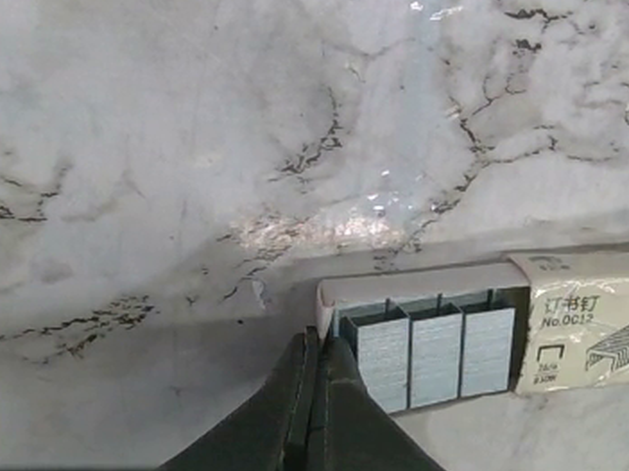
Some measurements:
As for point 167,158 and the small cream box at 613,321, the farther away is the small cream box at 613,321.
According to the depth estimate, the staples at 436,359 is 15 cm from the camera.
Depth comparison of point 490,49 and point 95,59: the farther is point 490,49.
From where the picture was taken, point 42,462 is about 14 cm away.
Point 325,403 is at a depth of 10 cm.
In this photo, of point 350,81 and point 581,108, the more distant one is point 581,108.
